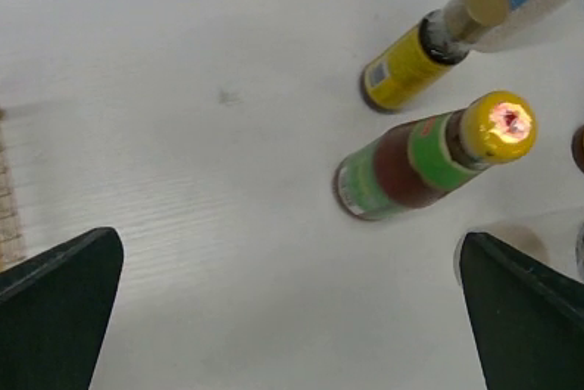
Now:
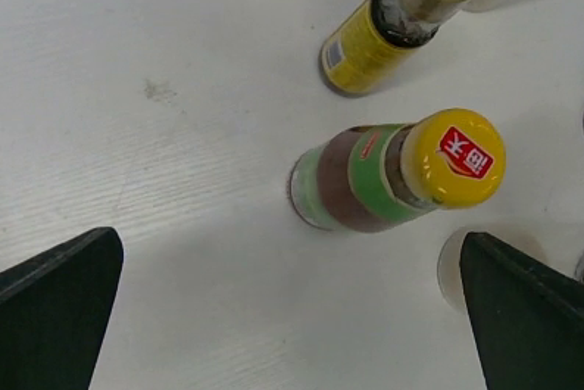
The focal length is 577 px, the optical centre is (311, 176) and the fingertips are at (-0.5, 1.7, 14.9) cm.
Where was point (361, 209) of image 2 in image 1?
[416, 181]
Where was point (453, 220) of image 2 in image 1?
[474, 211]
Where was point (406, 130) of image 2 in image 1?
[459, 112]
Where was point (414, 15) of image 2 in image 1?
[456, 36]
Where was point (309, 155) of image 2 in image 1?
[355, 154]
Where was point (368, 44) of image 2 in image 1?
[413, 62]
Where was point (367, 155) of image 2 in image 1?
[427, 132]
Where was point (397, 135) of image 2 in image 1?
[451, 116]
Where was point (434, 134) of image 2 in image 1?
[488, 106]
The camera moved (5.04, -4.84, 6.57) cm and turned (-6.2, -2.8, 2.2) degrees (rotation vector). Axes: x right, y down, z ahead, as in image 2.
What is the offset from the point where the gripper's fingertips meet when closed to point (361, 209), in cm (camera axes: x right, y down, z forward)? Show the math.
Match in image 1: (416, 181)
Lens distortion: small
Corrected for the turn = (416, 181) rotated by (6.2, 2.8, -2.2) degrees = (445, 113)
Shift in y = 113 - 209 = -96 px
Pixels from centre = 113 - 176 = -63 px
Depth = (focal length · move down - pixels from centre · move ahead) / shift = (577 · (-4.84) - (-63) · 6.57) / (-96) = (-2792.68 - (-413.91)) / (-96) = -2378.77 / (-96) = 24.8 cm
Right of the camera = (x - centre x) · depth / focal length = (361 - 311) · 24.8 / 577 = 2.1 cm
Down from the camera = (y - centre y) · depth / focal length = (209 - 176) · 24.8 / 577 = 1.4 cm
From the fingertips = (right, down, depth) - fingertips = (2.1, 1.4, 24.8) - (-0.5, 1.7, 14.9) = (2.6, -0.3, 9.9) cm
Is that point where the fingertips would close? no
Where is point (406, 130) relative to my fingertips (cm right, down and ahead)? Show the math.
Match in image 1: (459, 112)
Lens distortion: small
Corrected for the turn = (459, 112) rotated by (6.2, 2.8, -2.2) degrees = (489, 40)
Shift in y = 40 - 130 = -90 px
Pixels from centre = 40 - 176 = -136 px
Depth = (focal length · move down - pixels from centre · move ahead) / shift = (577 · (-4.84) - (-136) · 6.57) / (-90) = (-2792.68 - (-893.52)) / (-90) = -1899.16 / (-90) = 21.1 cm
Right of the camera = (x - centre x) · depth / focal length = (406 - 311) · 21.1 / 577 = 3.5 cm
Down from the camera = (y - centre y) · depth / focal length = (130 - 176) · 21.1 / 577 = -1.7 cm
From the fingertips = (right, down, depth) - fingertips = (3.5, -1.7, 21.1) - (-0.5, 1.7, 14.9) = (4.0, -3.4, 6.2) cm
Is that point where the fingertips would close? no
